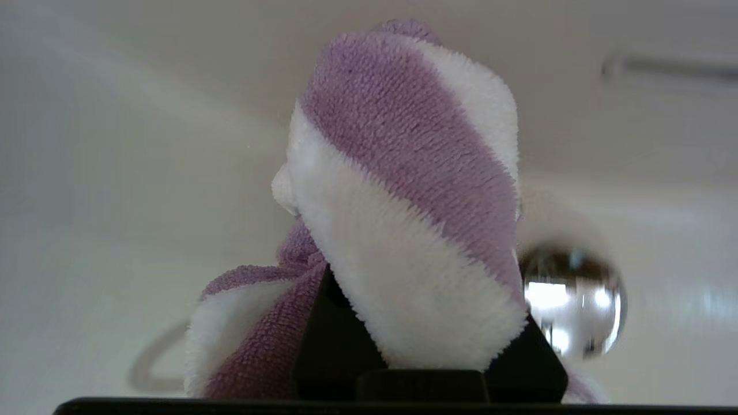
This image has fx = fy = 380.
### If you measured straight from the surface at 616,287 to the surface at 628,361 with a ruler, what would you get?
Estimated: 0.045 m.

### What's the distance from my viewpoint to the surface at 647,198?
Somewhere near 0.240 m.

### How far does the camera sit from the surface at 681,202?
Approximately 0.240 m.

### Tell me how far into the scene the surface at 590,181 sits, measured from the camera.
0.239 m, roughly.

